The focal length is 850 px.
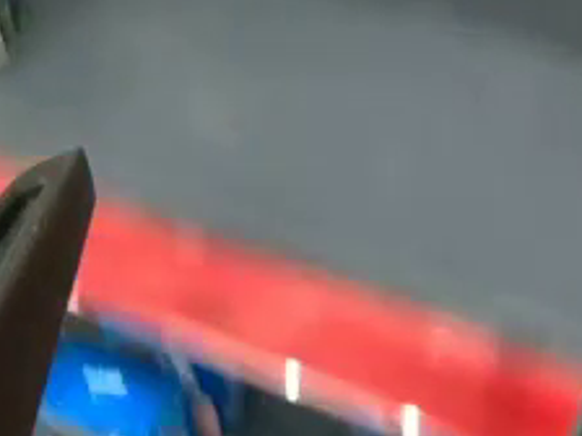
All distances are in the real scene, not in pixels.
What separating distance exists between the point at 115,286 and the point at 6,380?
0.226m

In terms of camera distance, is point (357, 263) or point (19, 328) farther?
point (357, 263)

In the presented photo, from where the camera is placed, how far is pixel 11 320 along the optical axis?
0.095m

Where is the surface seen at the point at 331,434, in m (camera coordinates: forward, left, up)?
(0.689, -0.034, -0.175)

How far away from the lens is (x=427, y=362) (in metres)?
0.271

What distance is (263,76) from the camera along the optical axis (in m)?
0.349

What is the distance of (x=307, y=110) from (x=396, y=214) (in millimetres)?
63

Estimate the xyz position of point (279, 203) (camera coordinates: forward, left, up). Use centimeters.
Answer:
(30.1, 0.3, 0.5)

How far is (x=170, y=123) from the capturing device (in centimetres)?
33.3

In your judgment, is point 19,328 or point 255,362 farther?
point 255,362

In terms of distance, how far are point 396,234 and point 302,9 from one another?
0.137 metres

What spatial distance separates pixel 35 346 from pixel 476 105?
0.256 meters

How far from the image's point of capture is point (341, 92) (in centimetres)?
34.0

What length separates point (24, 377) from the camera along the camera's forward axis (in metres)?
0.099

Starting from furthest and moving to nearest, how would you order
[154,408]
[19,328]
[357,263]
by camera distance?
[154,408] > [357,263] > [19,328]

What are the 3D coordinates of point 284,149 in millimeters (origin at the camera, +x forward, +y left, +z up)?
(319, 2, 26)

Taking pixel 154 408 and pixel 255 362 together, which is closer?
pixel 255 362

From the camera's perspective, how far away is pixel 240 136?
0.326 metres

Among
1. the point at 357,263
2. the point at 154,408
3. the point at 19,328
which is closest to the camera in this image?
the point at 19,328

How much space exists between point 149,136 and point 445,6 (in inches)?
5.72

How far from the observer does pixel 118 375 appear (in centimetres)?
59.3

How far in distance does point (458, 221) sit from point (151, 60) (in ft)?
0.493

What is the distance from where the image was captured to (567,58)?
345mm
